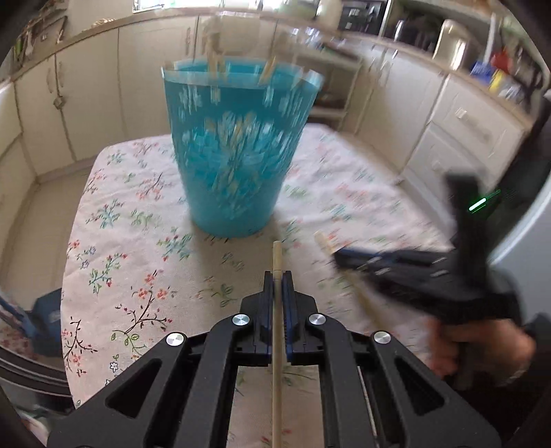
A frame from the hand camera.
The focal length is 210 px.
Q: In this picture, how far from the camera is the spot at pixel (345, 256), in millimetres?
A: I'd say 209 mm.
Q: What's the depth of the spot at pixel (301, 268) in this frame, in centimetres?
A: The depth is 21 cm.
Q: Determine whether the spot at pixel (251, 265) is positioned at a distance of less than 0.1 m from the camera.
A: No.
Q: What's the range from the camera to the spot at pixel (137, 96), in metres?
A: The depth is 0.72 m.
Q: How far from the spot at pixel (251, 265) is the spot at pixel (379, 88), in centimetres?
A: Somewhere around 97 cm.
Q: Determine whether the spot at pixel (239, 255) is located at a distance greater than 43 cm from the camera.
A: No.
